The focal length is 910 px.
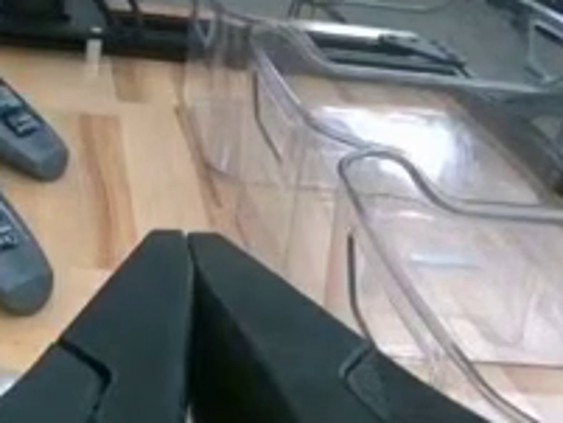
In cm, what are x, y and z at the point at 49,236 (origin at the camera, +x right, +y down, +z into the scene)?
(-12.0, 1.3, 45.9)

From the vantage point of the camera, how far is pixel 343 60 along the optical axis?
2.696ft

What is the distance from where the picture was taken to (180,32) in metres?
0.780

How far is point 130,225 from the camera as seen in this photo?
1.609 feet

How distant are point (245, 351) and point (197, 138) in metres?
0.540

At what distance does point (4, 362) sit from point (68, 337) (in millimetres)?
308

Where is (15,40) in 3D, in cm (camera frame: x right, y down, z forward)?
(-21.6, -13.8, 70.6)

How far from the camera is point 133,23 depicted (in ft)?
2.495

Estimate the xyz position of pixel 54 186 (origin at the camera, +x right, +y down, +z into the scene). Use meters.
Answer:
(-0.131, -0.014, 0.511)

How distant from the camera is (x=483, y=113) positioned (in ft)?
2.468

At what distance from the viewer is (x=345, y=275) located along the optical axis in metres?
0.352

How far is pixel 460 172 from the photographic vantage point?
655 millimetres

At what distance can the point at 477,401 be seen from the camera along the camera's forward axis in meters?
0.416

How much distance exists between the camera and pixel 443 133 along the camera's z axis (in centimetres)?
71.9
